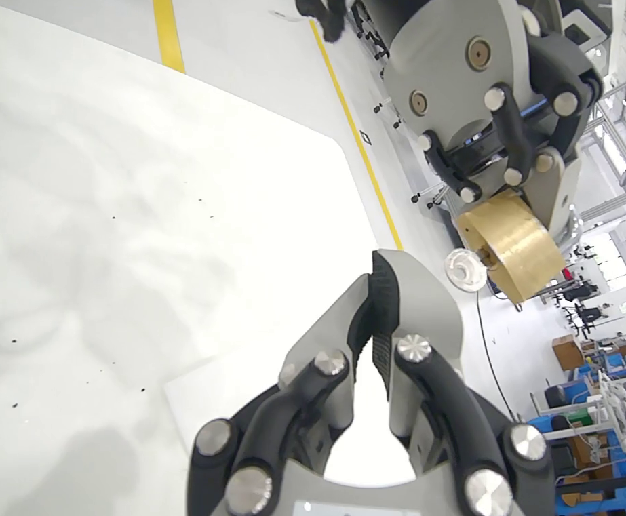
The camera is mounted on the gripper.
camera range to the surface at (x=279, y=259) ... 18 inches
camera proximity the surface at (x=618, y=250) vs the surface at (x=190, y=82) ... the surface at (x=190, y=82)
farther from viewpoint the surface at (x=66, y=342) vs the surface at (x=289, y=335) ... the surface at (x=289, y=335)
est. distance the surface at (x=66, y=342) to the surface at (x=206, y=272) ... 6 inches
the surface at (x=289, y=335) to the surface at (x=190, y=82) dist ... 15 inches
real distance the surface at (x=365, y=460) to the surface at (x=618, y=250) ... 266 inches
